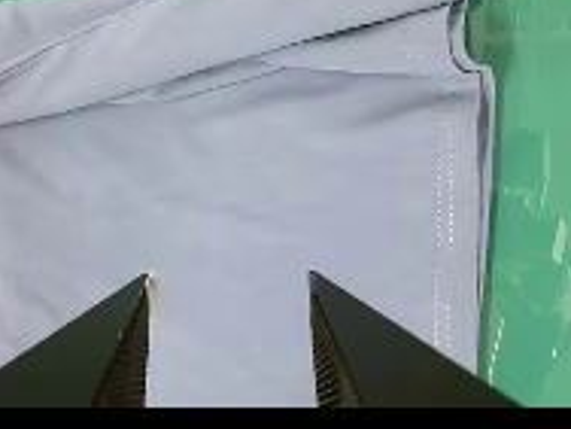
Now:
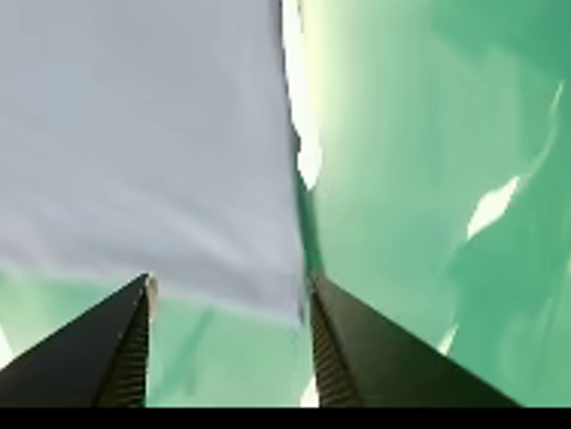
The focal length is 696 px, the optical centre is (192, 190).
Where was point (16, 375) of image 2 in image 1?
on the gripper
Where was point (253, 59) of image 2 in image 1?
hidden
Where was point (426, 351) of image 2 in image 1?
on the gripper
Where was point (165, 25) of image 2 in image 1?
hidden
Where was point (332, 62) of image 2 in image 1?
hidden
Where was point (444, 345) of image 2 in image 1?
out of view
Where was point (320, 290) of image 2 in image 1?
on the gripper
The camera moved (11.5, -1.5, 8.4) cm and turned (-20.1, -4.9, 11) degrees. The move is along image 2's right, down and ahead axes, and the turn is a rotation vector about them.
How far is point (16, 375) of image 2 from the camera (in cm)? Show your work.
Same point in image 1: it moves with the camera, so can't triangulate
Estimated depth: about 11.2 cm
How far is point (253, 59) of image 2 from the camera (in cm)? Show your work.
Same point in image 1: hidden, so can't triangulate
Estimated depth: about 27.8 cm
